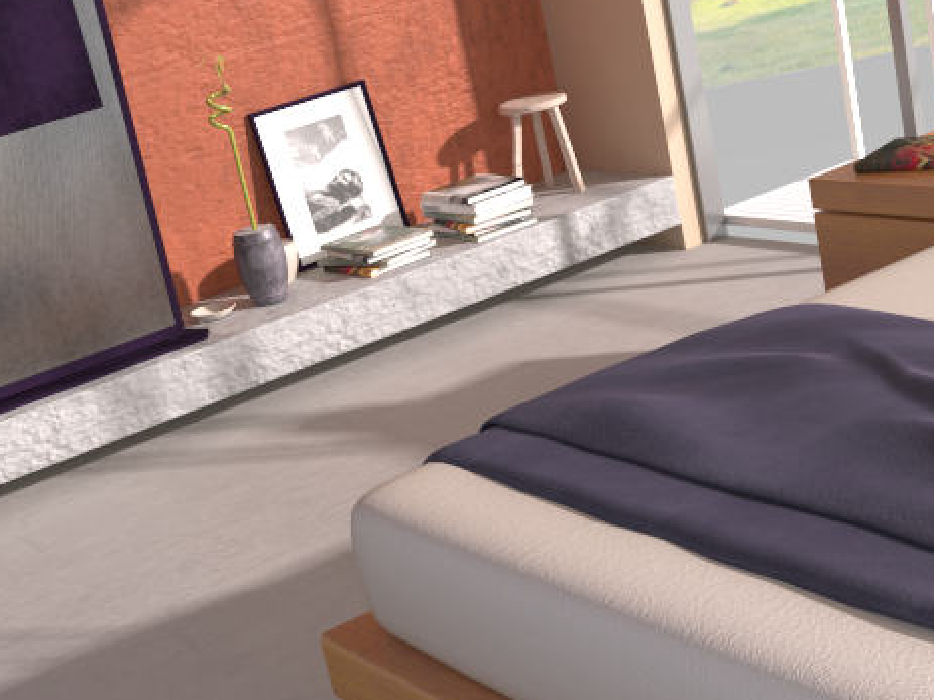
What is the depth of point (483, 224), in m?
6.048
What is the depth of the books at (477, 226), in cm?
609.0
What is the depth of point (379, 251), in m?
5.909
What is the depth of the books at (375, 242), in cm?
591.8
